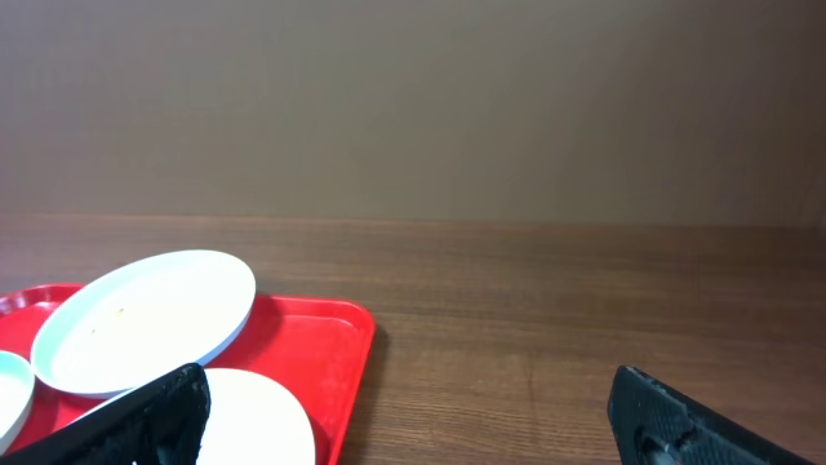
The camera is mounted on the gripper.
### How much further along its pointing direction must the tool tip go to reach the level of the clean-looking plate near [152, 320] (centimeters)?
25.9

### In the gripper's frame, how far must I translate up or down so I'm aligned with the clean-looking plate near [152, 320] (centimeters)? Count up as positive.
-17.7

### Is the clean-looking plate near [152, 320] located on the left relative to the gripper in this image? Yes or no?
Yes.

